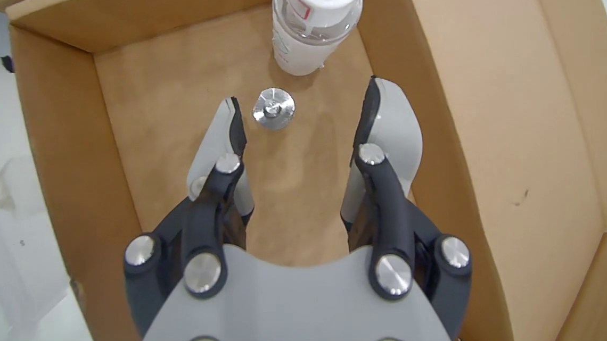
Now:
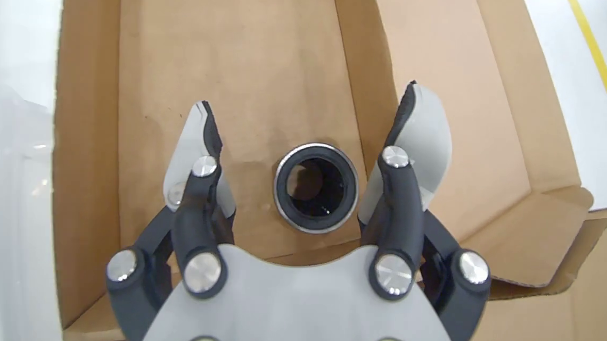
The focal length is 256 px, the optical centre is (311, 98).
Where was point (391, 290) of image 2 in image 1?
on the gripper
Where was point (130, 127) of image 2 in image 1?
out of view
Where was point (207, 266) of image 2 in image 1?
on the gripper
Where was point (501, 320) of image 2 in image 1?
out of view
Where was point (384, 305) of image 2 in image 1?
on the gripper
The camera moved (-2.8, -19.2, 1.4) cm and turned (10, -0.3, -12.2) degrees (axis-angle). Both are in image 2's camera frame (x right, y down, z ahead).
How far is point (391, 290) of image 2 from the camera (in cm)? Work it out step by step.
Match in image 1: it moves with the camera, so can't triangulate
Depth by eye: about 5.3 cm
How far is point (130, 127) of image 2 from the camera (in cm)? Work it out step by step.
Match in image 1: out of view, so can't triangulate
Depth by eye: about 20.5 cm
